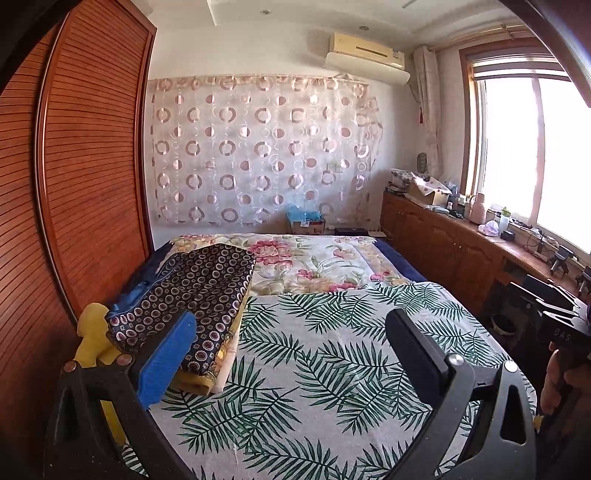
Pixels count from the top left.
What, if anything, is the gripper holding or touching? The gripper's jaws are open and are not holding anything.
Guess how far the point at (278, 174) is from the lens. 1.9 m.
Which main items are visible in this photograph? Bed, wardrobe, curtains, air conditioner, window, wooden cabinets
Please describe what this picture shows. The picture shows a bedroom with a bed covered in patterned fabrics, a wooden louvred wardrobe on the left, and a long wooden cabinet beneath a bright window on the right.
Where along the depth axis is the palm-leaf sheet at (332, 369), counting from the camera? 0.3 m.
